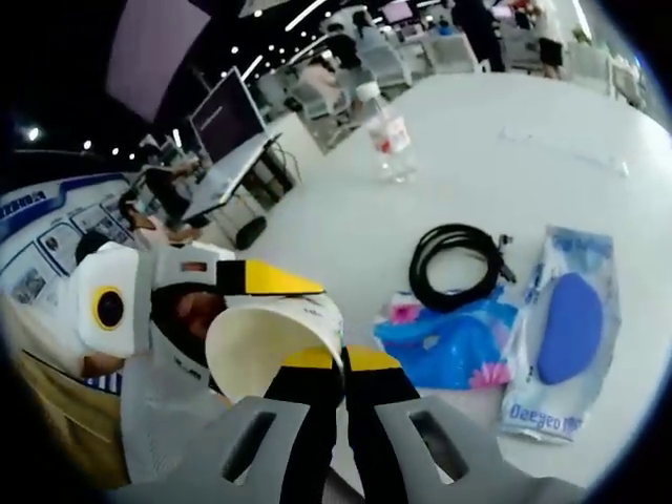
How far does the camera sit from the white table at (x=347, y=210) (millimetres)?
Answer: 389
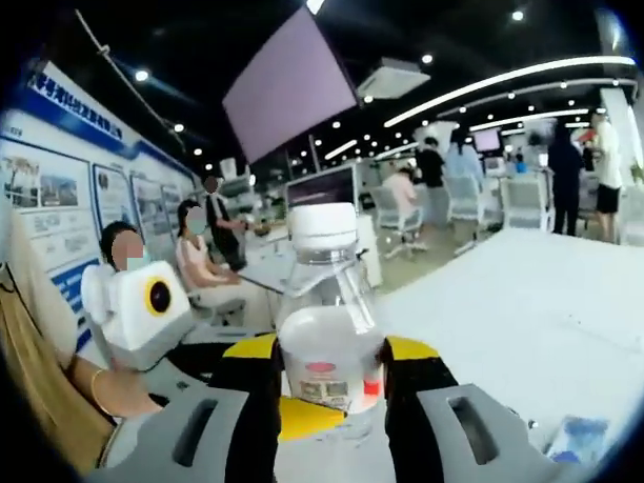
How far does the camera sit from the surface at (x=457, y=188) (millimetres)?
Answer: 2039
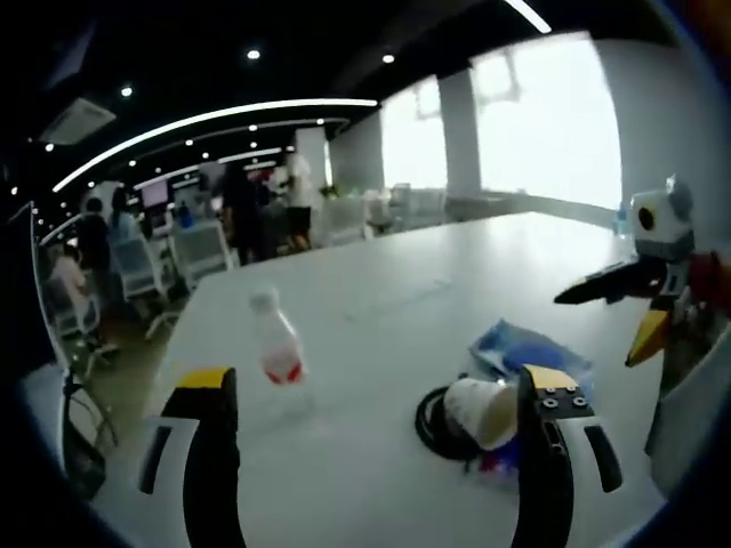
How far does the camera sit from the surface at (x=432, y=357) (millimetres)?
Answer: 359
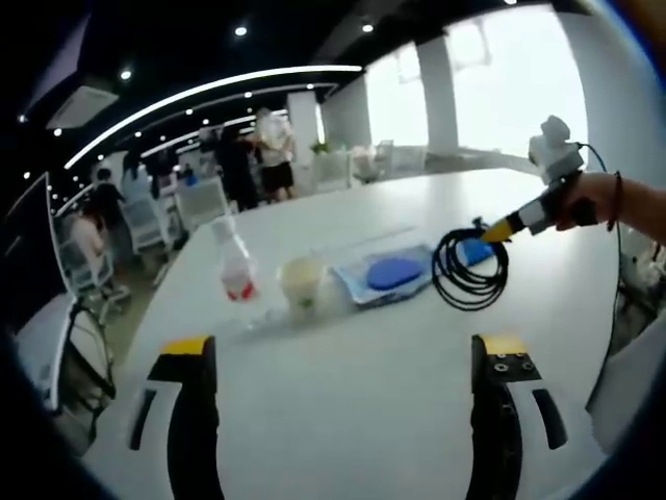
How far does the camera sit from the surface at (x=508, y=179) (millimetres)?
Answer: 1136
